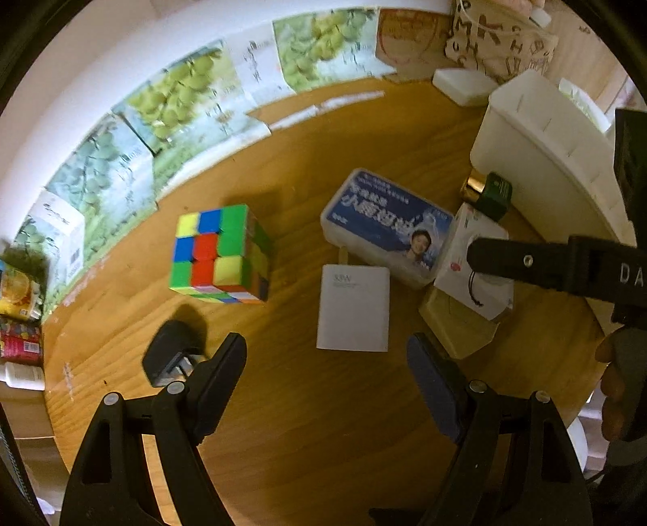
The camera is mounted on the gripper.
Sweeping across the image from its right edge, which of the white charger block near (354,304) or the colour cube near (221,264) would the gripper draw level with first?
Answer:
The white charger block.
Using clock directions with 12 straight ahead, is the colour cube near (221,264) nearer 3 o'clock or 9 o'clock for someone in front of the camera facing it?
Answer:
3 o'clock.
